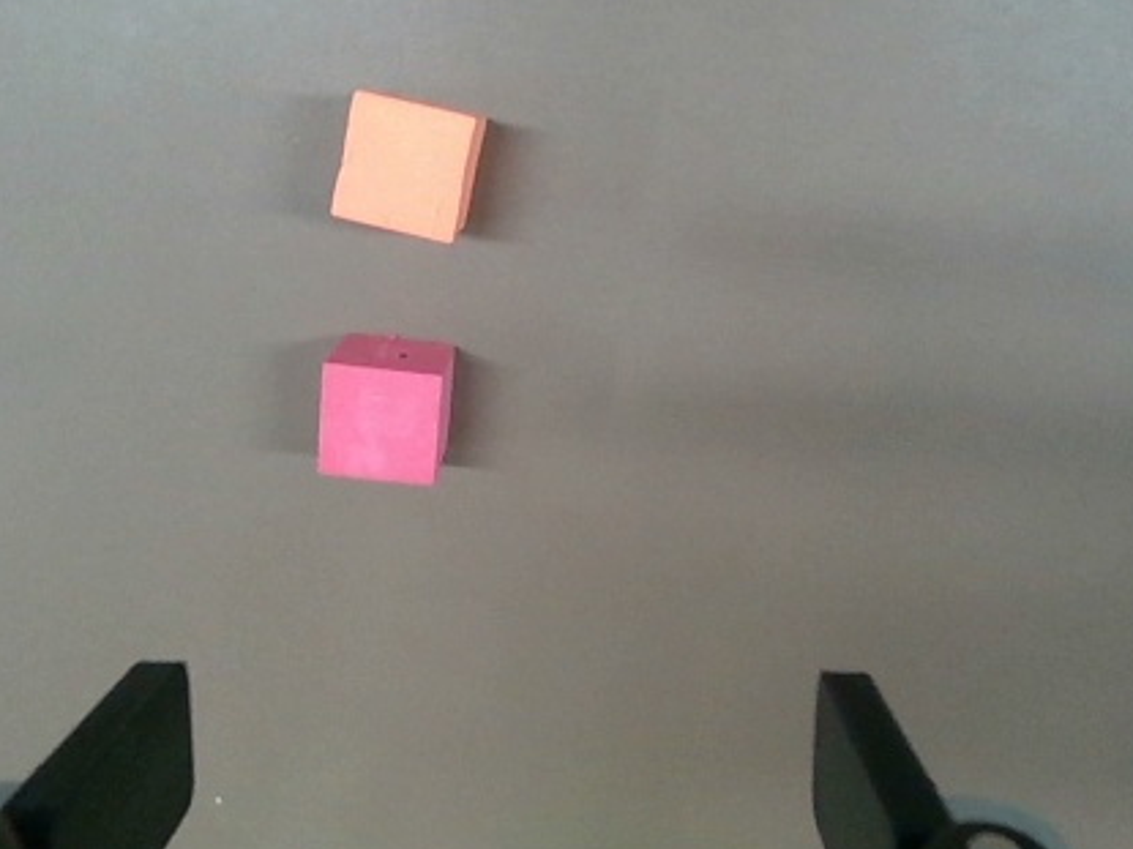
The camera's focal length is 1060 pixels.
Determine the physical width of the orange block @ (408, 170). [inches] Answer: 2.4 in.
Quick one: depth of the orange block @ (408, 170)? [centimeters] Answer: 49.6 cm.
